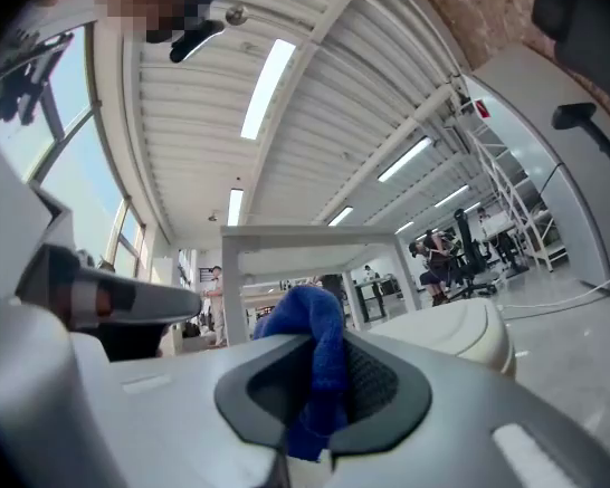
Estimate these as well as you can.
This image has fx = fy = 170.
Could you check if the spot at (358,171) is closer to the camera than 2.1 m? no
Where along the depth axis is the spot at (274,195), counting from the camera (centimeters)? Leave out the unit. 356
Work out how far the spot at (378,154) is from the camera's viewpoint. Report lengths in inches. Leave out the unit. 105
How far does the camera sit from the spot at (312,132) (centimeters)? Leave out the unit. 230
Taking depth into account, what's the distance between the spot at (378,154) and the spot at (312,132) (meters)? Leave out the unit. 1.26
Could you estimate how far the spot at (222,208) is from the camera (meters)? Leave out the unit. 3.63
